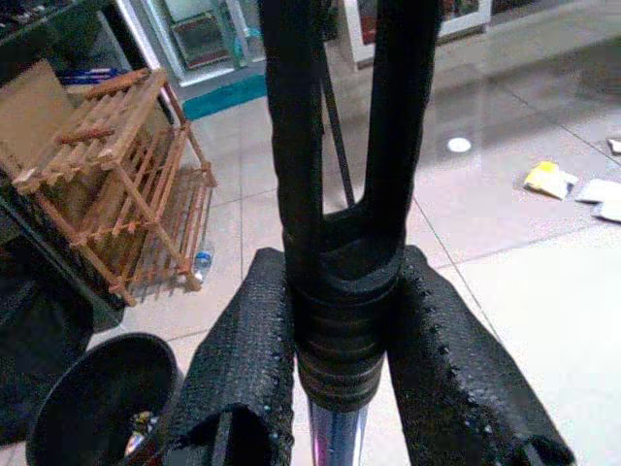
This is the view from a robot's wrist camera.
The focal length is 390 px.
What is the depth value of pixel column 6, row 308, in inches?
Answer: 33.7 inches
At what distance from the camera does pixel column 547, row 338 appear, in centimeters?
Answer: 75.9 centimeters
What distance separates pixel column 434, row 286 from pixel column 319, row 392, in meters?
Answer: 0.044 meters
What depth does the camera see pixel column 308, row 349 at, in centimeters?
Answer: 8.7 centimeters
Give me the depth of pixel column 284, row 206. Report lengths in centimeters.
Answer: 6.4 centimeters
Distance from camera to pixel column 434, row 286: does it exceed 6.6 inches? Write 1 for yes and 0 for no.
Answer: 0
